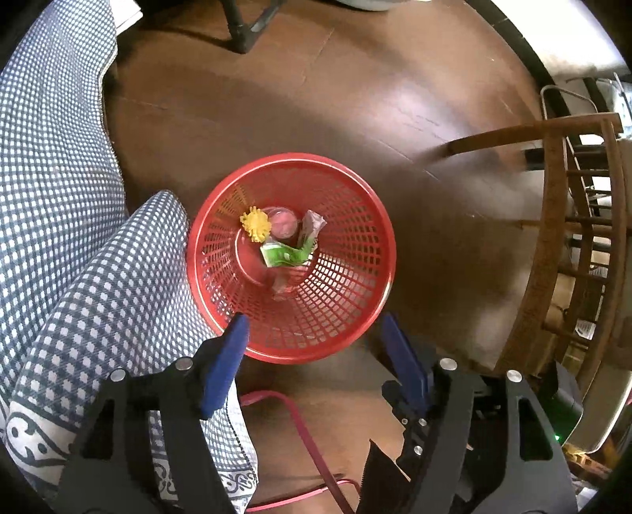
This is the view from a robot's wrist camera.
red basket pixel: (294, 344)
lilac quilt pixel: Not visible.
